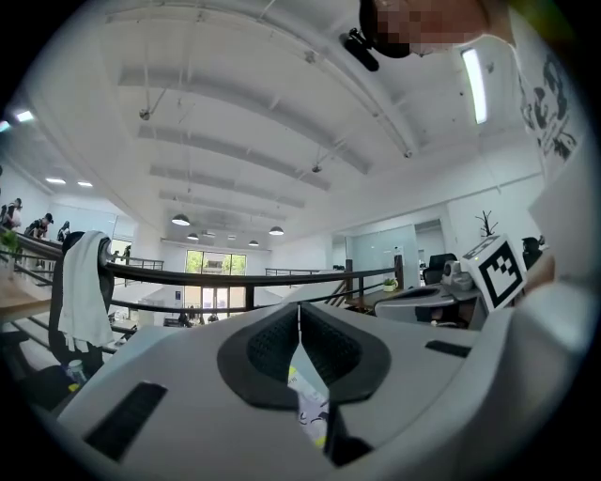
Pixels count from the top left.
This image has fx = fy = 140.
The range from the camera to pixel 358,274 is 165 centimeters.
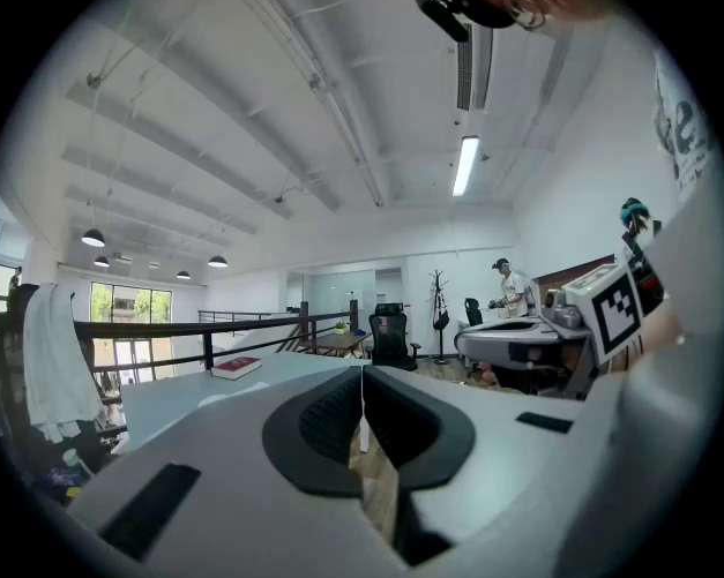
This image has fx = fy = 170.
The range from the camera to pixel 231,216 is 395 centimeters.
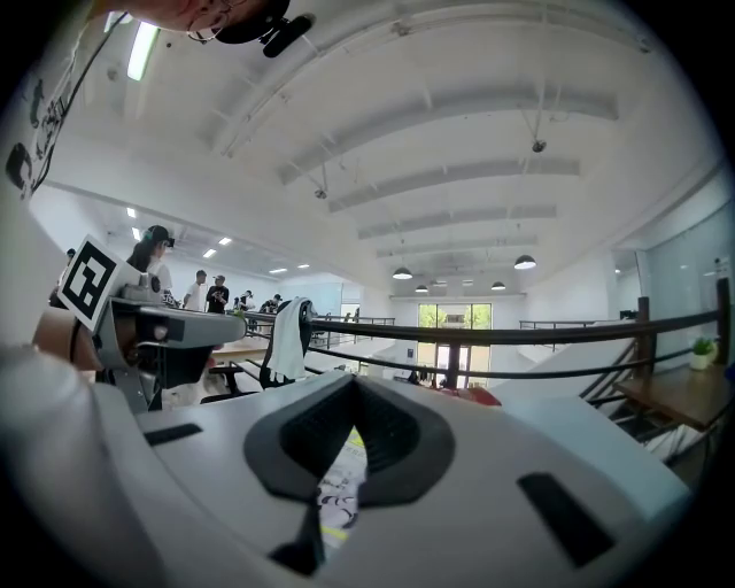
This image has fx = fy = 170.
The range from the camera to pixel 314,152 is 238 centimeters.
